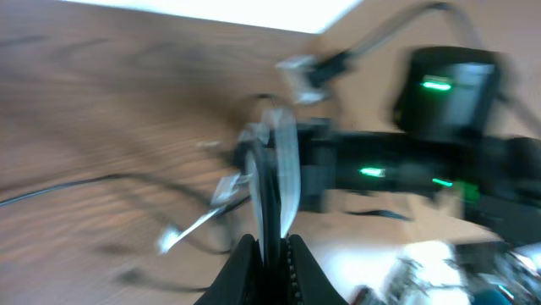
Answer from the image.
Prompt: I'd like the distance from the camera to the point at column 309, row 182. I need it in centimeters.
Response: around 23.1 cm

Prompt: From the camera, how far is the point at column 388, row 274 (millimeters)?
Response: around 789 mm

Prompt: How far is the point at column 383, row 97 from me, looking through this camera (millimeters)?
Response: around 886 mm

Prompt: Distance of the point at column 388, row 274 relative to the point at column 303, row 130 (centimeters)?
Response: around 72.5 cm

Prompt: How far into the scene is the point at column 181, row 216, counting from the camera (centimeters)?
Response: around 43.5 cm

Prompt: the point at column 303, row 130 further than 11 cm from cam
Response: yes

